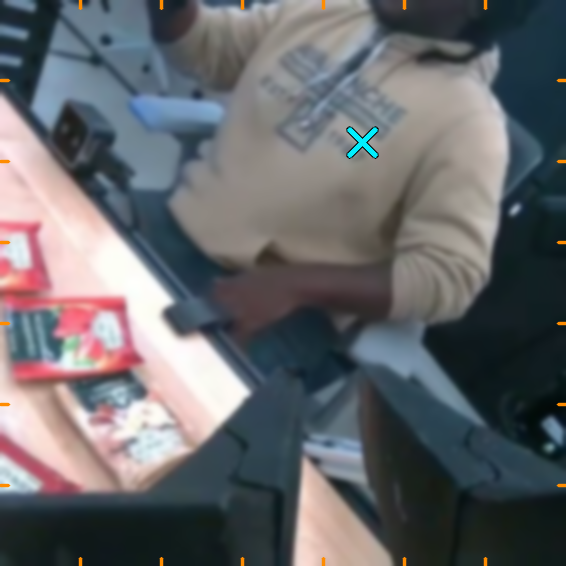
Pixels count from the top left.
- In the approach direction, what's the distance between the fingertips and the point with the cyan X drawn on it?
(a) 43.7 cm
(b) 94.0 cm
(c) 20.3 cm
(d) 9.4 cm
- (a) 43.7 cm
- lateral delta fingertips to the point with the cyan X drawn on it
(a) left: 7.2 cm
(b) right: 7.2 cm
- (b) right: 7.2 cm
